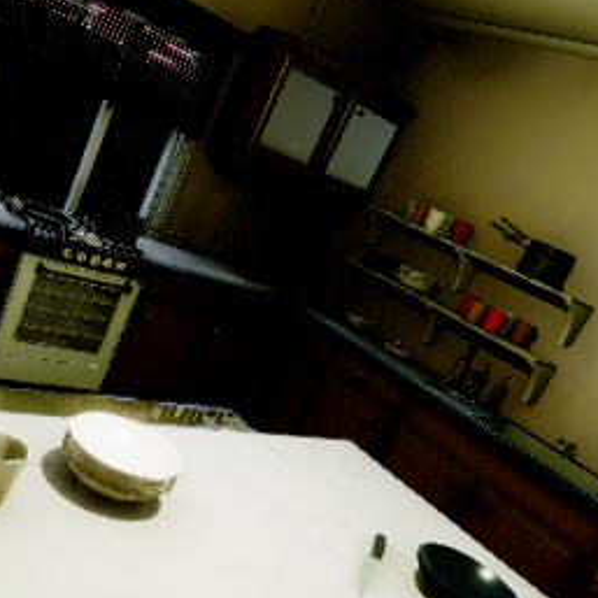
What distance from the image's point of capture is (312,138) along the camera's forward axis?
4925 mm

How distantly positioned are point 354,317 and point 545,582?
1.90 meters

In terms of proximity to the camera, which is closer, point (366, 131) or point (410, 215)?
point (410, 215)

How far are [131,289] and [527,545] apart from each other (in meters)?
2.31

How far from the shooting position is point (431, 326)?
15.3 feet

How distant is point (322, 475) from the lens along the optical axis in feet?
7.84

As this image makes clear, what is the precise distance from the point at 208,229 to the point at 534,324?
212 centimetres

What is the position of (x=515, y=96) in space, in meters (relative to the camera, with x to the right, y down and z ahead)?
(1.21, -1.14, 4.79)

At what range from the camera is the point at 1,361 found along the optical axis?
3592 mm

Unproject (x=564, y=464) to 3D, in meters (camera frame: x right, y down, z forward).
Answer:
(1.32, 0.87, 4.01)

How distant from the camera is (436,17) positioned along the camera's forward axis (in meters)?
5.22

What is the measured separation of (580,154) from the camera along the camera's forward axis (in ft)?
14.6

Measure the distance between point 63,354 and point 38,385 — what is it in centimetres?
23

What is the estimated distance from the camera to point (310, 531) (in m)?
1.97

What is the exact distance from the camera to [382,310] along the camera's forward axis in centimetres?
508

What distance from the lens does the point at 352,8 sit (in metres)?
5.15

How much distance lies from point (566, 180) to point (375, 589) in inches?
126

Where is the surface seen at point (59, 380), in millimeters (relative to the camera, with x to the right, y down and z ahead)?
(-1315, 454, 3879)

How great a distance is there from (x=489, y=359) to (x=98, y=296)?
228 centimetres
